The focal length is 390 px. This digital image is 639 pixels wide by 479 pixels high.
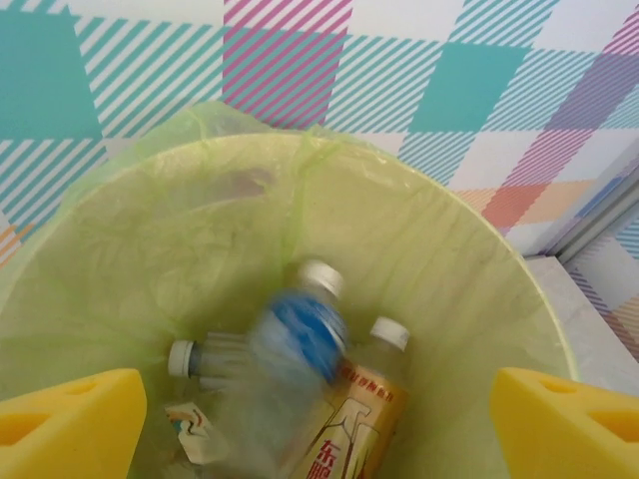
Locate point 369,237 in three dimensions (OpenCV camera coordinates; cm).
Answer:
(4.4, -0.3, 30.9)

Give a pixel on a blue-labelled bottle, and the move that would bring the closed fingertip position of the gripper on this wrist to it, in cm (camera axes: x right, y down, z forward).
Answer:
[297, 349], offset (-1.2, 4.0, 17.9)

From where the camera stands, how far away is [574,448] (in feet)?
0.211

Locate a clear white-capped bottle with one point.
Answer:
(205,357)

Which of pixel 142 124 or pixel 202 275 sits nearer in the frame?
pixel 142 124

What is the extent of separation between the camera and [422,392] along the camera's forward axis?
308 mm

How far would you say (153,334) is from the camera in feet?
1.014

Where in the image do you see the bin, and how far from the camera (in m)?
(450,258), 0.267 m

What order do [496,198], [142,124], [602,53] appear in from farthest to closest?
[496,198] > [602,53] > [142,124]

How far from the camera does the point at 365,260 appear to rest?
326 millimetres

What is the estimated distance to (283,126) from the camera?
32.9 centimetres

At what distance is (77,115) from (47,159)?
47 mm

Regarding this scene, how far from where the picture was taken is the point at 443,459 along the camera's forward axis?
0.854 feet

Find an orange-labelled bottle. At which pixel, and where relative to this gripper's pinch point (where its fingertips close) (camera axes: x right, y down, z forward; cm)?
(351,423), offset (2.6, 9.2, 17.8)

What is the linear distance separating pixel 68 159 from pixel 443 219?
28.0 centimetres

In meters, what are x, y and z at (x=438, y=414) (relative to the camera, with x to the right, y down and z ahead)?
(0.091, 0.126, 0.282)

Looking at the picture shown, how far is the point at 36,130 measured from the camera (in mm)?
271

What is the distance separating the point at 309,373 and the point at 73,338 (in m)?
0.146

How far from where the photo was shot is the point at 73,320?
0.660 ft

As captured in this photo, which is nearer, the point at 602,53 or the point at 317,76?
the point at 317,76

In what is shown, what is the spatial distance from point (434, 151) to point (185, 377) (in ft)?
1.055
